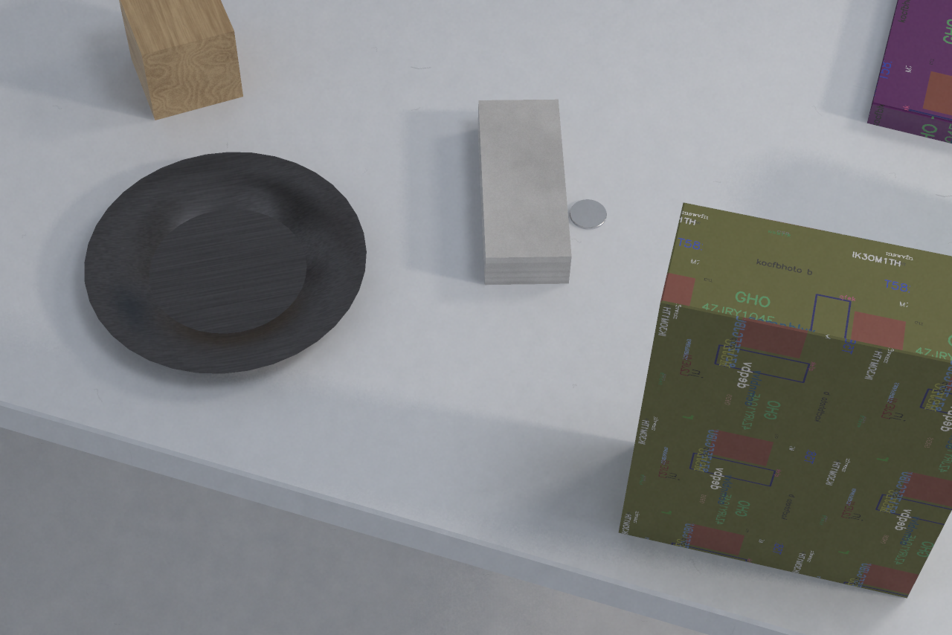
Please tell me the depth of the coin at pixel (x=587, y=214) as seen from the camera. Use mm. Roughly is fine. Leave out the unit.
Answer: 1025
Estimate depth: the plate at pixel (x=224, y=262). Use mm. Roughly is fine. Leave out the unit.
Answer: 995
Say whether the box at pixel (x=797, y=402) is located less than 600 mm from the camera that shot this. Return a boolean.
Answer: False
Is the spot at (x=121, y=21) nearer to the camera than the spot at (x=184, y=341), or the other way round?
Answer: spot at (x=184, y=341)
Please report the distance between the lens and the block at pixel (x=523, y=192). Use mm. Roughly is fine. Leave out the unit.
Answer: 1002
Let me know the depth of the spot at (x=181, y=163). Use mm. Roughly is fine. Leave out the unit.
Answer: 1025
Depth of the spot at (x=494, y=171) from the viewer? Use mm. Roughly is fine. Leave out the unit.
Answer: 1012
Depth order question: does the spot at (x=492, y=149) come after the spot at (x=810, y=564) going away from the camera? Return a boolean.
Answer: True
